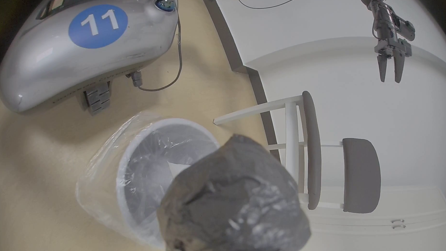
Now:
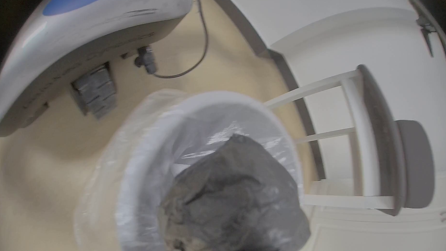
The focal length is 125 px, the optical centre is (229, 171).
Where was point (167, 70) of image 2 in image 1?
[149, 85]
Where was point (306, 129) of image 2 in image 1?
[268, 139]
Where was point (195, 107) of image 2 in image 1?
[159, 129]
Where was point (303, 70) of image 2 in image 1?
[272, 88]
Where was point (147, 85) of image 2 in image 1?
[133, 93]
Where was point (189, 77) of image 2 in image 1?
[167, 88]
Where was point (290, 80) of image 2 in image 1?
[260, 94]
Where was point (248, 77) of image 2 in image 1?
[219, 91]
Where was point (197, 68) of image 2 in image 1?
[175, 81]
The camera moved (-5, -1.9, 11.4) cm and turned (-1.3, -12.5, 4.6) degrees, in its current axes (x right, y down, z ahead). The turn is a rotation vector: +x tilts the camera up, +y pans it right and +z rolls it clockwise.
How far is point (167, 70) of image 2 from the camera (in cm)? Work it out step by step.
In image 1: (149, 85)
Lens distortion: too large to triangulate
Depth by eye ~ 27.4 cm
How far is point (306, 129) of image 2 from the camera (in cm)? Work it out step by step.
In image 1: (268, 139)
Lens distortion: too large to triangulate
Depth by eye ~ 95.2 cm
